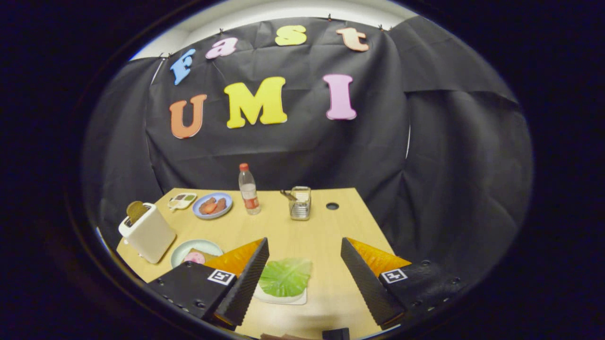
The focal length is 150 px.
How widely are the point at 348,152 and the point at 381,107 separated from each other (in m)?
0.37

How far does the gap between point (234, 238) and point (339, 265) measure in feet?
1.16

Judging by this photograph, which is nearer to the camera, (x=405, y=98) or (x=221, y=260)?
(x=221, y=260)

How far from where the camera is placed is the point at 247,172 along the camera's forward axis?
1.718ft

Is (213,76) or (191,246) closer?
(191,246)

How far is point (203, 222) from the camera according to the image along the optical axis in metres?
0.49

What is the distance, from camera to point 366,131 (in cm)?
77.9

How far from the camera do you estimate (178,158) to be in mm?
757

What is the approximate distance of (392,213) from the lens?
917 millimetres

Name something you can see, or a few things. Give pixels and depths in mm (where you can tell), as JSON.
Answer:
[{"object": "wooden table", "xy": [325, 226], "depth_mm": 503}, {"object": "toaster", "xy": [147, 233]}, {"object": "white tray", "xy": [279, 299]}, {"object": "pale plate", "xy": [189, 248]}, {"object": "leafy greens", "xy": [285, 276], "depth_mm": 292}]

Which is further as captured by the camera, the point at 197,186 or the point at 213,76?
the point at 197,186

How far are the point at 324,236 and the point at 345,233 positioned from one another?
7.3cm

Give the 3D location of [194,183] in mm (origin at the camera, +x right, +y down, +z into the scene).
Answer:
(-778, 77, 831)

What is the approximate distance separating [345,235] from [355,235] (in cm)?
3.5

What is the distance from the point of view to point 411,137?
69.5cm

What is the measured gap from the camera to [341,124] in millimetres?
770

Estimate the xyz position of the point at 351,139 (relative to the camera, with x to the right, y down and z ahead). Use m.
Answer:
(0.249, -0.221, 0.802)

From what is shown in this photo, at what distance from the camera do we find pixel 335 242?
42.6 cm
